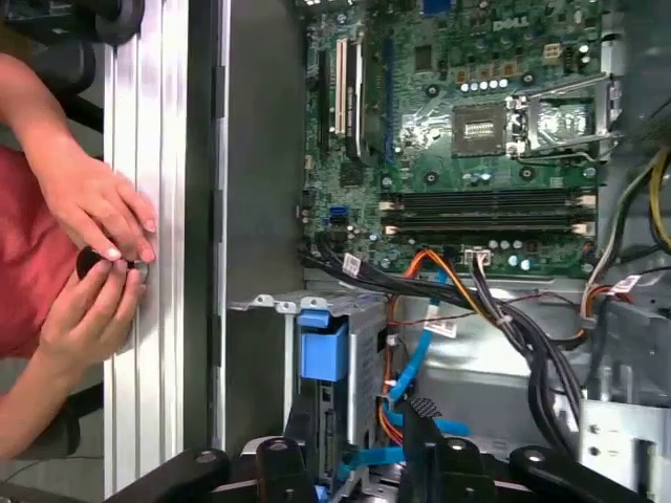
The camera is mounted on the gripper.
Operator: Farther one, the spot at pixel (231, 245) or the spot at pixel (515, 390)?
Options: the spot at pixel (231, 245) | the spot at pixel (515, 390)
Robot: the spot at pixel (515, 390)
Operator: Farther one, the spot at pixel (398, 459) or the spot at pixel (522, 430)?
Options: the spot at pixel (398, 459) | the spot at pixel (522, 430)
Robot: the spot at pixel (522, 430)
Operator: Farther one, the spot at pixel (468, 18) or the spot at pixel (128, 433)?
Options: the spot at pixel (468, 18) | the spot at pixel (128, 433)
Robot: the spot at pixel (128, 433)
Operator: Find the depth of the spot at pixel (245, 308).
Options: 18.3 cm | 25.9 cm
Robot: 25.9 cm
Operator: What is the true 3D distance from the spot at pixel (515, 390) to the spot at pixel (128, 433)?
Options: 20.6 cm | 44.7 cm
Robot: 44.7 cm
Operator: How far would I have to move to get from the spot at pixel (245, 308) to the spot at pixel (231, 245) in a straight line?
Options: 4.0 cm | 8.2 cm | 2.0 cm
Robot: 4.0 cm
